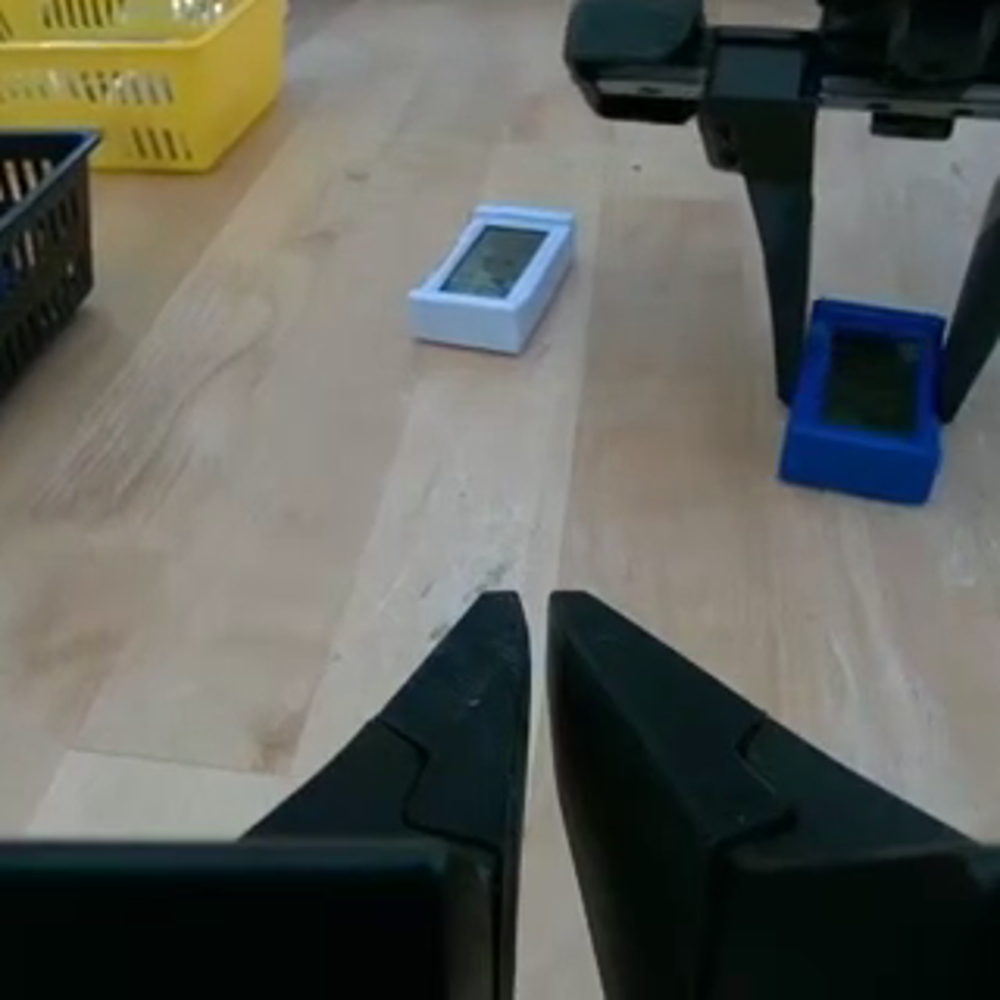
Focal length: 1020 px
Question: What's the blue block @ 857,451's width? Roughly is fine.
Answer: Roughly 32 mm

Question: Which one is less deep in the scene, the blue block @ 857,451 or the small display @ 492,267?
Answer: The blue block

